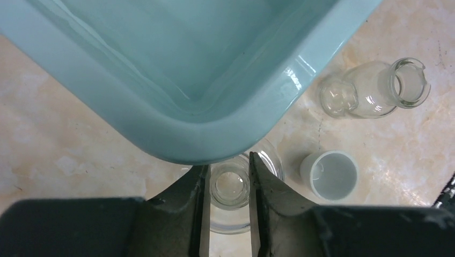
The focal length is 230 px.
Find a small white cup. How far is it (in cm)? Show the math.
Location: (329, 168)
Endpoints: (303, 180), (358, 171)
Size in pixels = sqrt((358 - 303)**2 + (180 - 171)**2) = 56 px
Real size ~ 4.7 cm
Distance = focal length * real size / size in pixels = 230 * 4.7 / 56 = 19.3 cm
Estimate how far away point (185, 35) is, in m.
0.207
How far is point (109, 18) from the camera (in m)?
0.196
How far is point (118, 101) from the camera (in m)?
0.065
